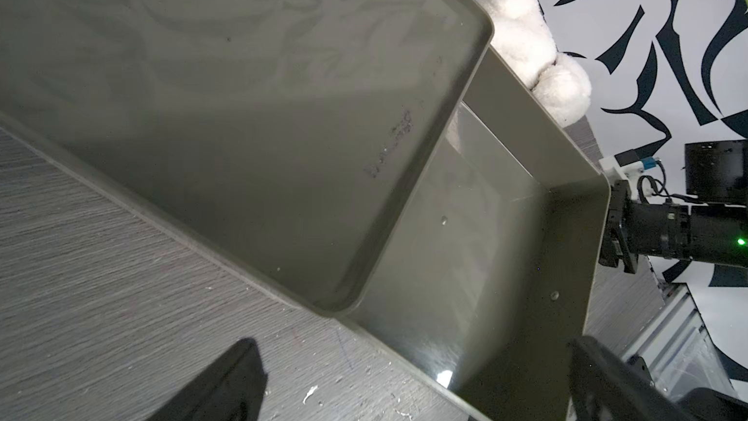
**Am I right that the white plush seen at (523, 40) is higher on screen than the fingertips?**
Yes

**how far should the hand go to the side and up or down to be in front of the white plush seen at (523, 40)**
144 mm to the right / 41 mm up

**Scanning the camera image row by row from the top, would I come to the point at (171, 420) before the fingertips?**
No

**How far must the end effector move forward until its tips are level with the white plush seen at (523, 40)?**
About 380 mm

